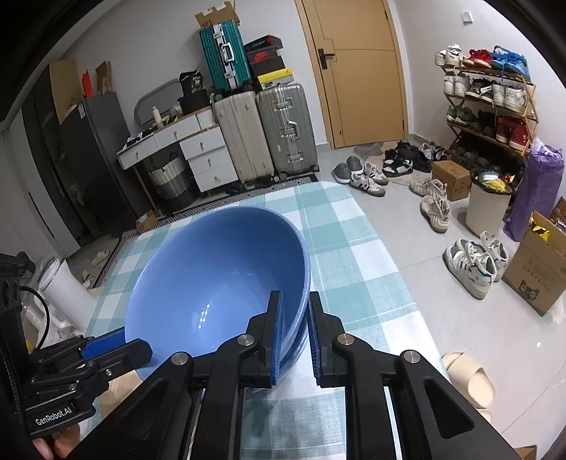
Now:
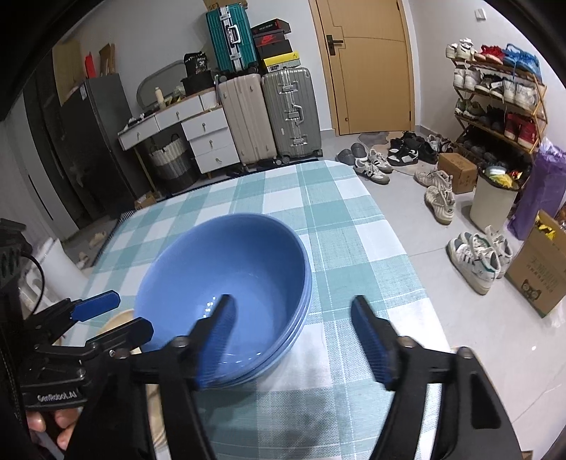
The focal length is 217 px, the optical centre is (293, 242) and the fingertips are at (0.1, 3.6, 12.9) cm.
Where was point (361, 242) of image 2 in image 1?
[356, 262]
